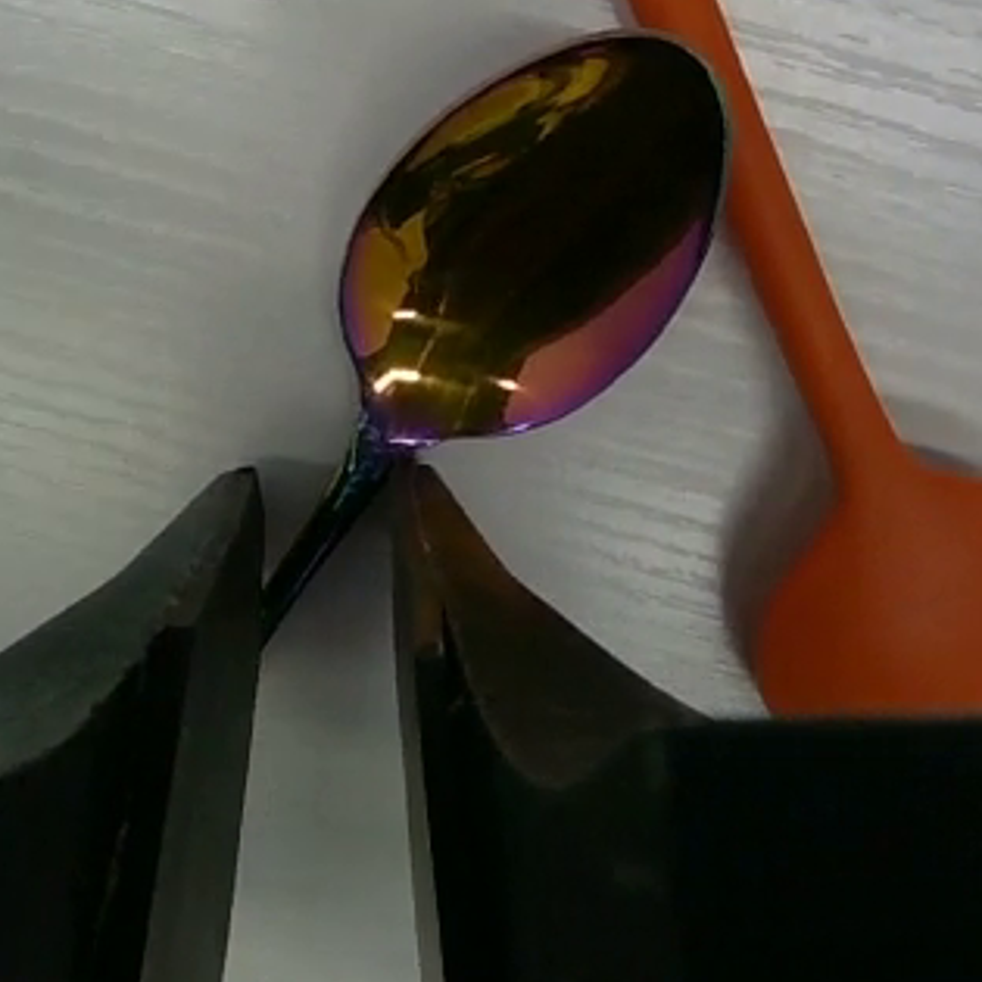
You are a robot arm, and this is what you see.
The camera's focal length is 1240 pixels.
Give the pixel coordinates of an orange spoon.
column 918, row 590
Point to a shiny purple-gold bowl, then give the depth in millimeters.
column 534, row 232, 120 mm
